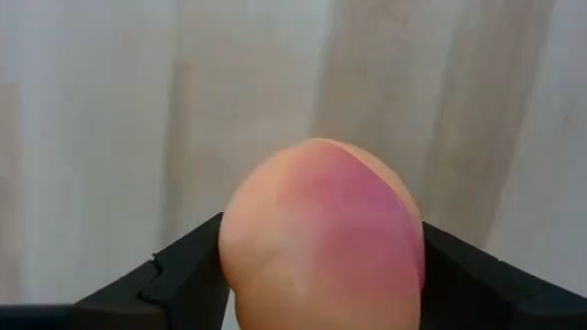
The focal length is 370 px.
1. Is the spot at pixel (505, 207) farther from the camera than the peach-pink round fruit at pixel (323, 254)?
yes
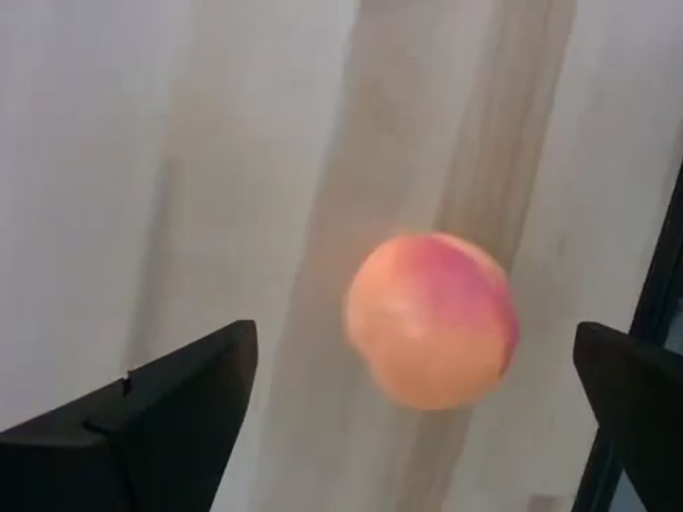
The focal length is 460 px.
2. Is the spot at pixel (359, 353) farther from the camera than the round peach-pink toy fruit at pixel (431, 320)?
yes
